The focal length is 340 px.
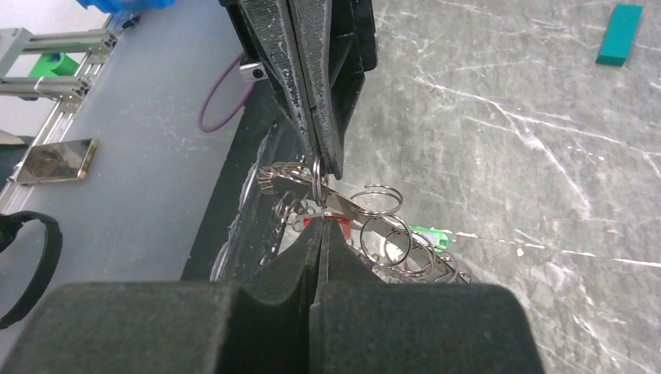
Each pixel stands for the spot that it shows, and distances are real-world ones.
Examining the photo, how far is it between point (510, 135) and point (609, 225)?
0.13 m

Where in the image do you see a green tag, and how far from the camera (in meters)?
(425, 234), 0.357 meters

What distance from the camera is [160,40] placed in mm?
644

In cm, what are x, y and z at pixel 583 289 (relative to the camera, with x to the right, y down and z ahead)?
(22.1, 9.3, 29.9)

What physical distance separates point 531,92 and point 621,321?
0.24 m

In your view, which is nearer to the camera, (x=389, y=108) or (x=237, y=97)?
(x=389, y=108)

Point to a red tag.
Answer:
(345, 227)

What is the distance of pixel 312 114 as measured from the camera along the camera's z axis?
13.3 centimetres

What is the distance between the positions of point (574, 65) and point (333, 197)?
1.270 ft

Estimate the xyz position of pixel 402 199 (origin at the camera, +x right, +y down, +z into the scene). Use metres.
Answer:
(0.074, 0.015, 0.381)

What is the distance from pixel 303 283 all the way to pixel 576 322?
1.041 feet

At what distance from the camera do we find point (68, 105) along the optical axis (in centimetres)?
65.5

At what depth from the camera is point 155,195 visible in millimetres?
491

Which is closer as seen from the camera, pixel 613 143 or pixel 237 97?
pixel 613 143

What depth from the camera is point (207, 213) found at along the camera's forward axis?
1.467ft

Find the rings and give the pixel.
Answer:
(383, 232)

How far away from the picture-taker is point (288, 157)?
44.7 centimetres

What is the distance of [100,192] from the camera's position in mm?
530

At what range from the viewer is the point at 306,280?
0.08 metres

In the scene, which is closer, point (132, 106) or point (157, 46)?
point (132, 106)
